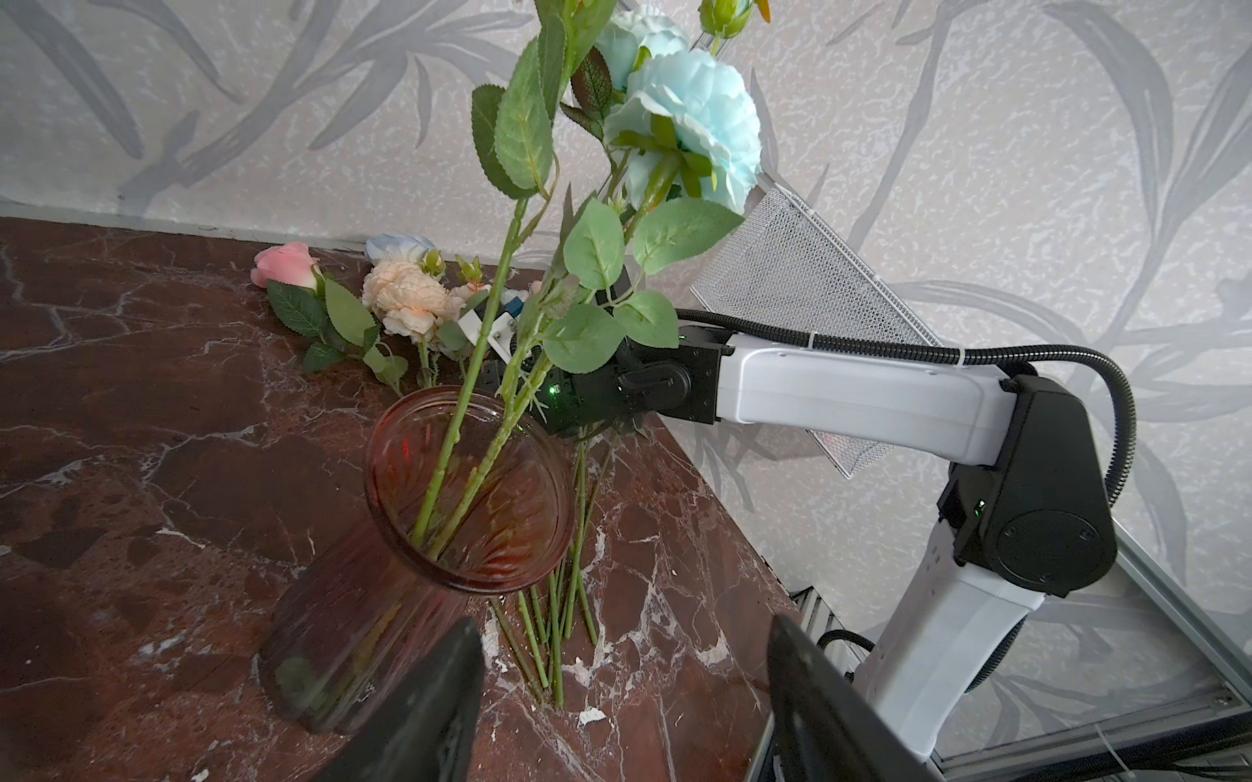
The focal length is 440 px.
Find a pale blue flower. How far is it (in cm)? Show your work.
Pixel: (688, 88)
Opposite edges: (628, 80), (760, 156)
Size in the image = √((760 − 628)² + (156 − 80)²) = 152 px
True size ≈ 6.7 cm
Depth = focal length × true size / size in the image = 440 × 6.7 / 152 = 19.4 cm
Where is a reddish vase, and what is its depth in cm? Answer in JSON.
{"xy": [375, 601], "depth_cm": 21.4}
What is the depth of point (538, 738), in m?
0.351
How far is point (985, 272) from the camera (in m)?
0.573
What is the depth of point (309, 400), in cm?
40.2
